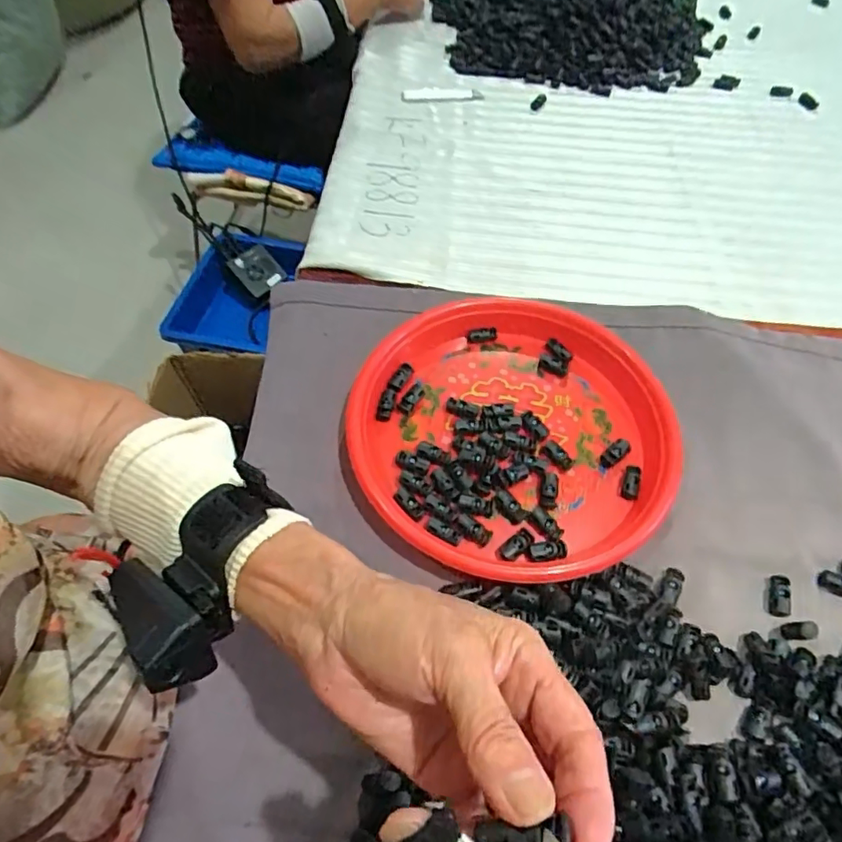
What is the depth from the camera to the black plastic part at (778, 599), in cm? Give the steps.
Edge pixels: (778, 575), (778, 617)
True span parallel to the image plane ≈ 3.0 cm
Apparent span = 617 - 575 = 42 px
Focal length ≈ 560 px
Distance = focal length × true span / apparent span = 560 × 3.0 / 42 = 40.0 cm
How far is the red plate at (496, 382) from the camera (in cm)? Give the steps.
Edge pixels: (344, 439), (682, 439)
True span parallel to the image plane ≈ 27.1 cm
Apparent span = 682 - 344 = 338 px
Distance = focal length × true span / apparent span = 560 × 27.1 / 338 = 44.9 cm
